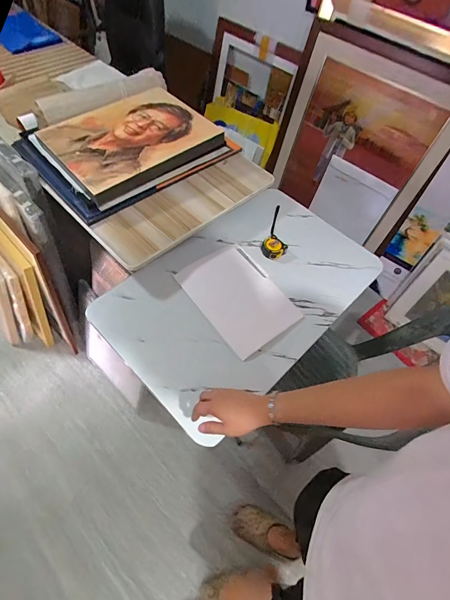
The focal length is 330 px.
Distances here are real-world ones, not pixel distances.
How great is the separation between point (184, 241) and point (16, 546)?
119.0 centimetres

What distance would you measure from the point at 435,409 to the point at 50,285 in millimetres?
1155

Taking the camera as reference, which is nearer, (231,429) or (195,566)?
(231,429)

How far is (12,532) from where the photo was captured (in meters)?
1.15

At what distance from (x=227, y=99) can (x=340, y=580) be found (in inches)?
86.20

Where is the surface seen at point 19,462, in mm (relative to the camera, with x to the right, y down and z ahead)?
(-791, 624, 1261)

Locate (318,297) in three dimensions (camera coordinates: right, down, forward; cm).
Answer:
(27.1, -0.9, 95.0)

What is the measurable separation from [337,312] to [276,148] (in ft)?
4.31

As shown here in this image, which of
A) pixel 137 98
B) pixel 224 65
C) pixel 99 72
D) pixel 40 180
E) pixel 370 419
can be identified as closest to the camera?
pixel 370 419

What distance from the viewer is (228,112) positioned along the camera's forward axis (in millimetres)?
1976

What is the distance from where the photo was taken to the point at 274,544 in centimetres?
113.5

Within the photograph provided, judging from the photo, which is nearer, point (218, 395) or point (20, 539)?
point (218, 395)

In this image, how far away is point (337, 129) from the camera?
5.048 feet

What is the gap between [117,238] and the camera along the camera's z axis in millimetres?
901

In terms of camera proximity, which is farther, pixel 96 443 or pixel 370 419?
pixel 96 443

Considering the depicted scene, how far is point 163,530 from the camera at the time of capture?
3.843 ft

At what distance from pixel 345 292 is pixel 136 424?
3.159 ft

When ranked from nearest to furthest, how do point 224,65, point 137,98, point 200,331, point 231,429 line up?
point 231,429
point 200,331
point 137,98
point 224,65

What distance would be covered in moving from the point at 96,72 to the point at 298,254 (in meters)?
1.08

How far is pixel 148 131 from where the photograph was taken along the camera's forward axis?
1021mm

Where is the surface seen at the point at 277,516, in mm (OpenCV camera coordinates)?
(188, 778, 1180)

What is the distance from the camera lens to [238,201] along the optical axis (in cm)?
102.1

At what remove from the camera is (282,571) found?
43.44 inches
